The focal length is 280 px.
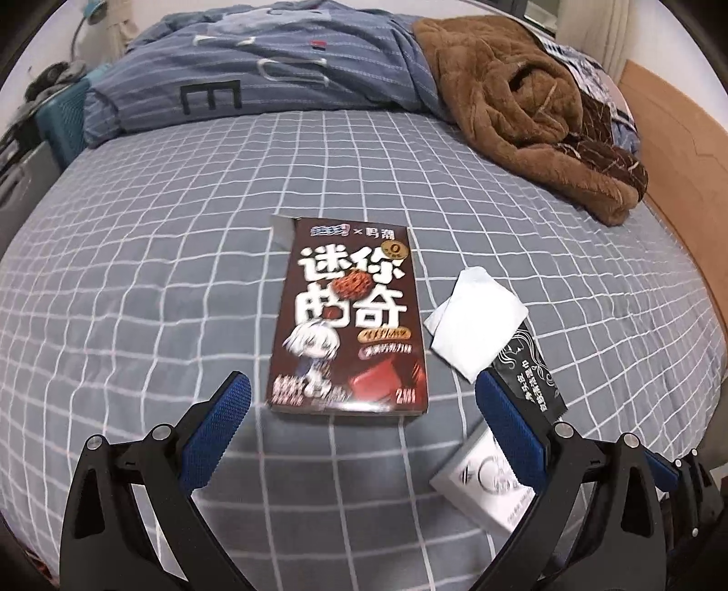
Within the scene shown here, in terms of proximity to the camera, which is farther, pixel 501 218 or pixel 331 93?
pixel 331 93

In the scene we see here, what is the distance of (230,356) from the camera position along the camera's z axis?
0.19 m

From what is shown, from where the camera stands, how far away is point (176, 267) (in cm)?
23.2

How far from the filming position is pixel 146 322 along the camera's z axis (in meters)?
0.20

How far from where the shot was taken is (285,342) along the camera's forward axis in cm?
15.8

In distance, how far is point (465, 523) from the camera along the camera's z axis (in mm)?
137

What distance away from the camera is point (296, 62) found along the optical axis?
42.6 centimetres

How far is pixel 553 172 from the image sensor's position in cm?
41.1

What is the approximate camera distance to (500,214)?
0.35 metres

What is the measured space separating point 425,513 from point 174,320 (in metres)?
0.25

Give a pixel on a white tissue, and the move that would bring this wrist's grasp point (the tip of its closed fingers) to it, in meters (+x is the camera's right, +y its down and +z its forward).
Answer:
(476, 321), offset (0.097, -0.016, 0.091)

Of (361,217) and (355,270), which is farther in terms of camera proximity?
(361,217)

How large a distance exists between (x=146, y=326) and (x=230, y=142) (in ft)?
1.26

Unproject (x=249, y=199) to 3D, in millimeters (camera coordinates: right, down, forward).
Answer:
(-137, -122, 309)

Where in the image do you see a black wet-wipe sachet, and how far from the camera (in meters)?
[530, 371], 0.207 meters

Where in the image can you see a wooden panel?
(678, 141)

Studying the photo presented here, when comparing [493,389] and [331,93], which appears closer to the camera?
[493,389]

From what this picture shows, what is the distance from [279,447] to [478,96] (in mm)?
691

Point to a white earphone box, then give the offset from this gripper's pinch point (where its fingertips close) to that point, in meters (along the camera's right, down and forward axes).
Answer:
(489, 482), offset (0.077, 0.075, -0.003)

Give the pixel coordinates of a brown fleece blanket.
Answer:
(533, 114)

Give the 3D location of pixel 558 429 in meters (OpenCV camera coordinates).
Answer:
(0.059, 0.040, 0.062)

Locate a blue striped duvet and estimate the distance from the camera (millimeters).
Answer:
(273, 68), 429 millimeters

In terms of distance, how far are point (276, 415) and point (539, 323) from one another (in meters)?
0.25
